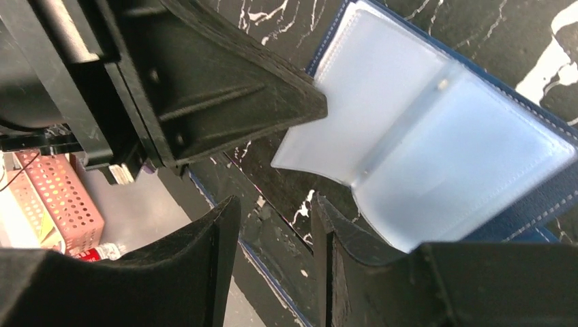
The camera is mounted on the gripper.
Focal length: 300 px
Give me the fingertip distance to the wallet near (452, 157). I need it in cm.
9.3 cm.

